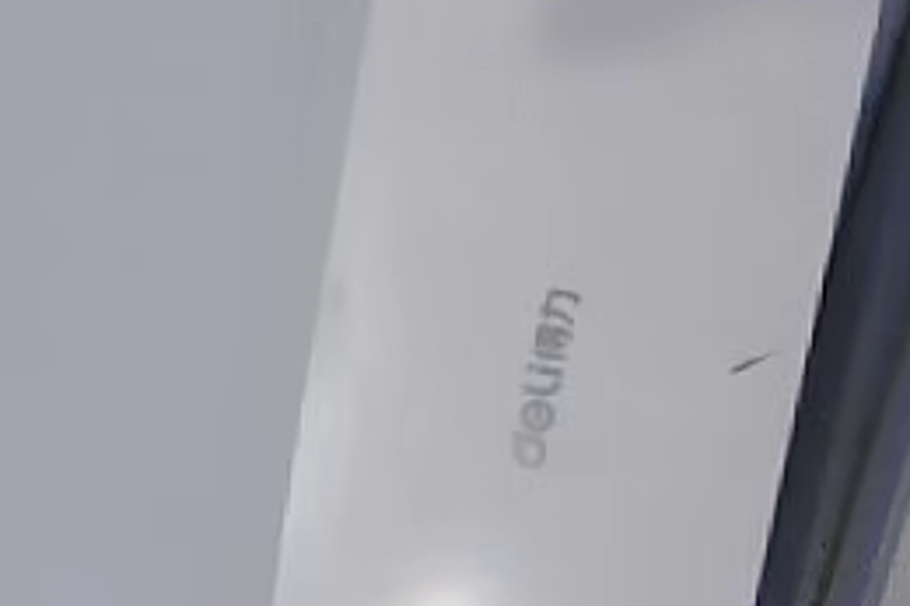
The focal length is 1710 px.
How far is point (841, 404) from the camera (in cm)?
24.1
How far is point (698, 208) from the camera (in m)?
0.217
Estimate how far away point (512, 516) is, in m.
0.224
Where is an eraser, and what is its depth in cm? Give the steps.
Location: (572, 366)
Edges: (319, 312), (794, 403)
Size in pixels = √((794 - 319)² + (403 - 312)²) = 484 px
True size ≈ 6.3 cm
Distance = focal length × true size / size in pixels = 1710 × 6.3 / 484 = 22.3 cm
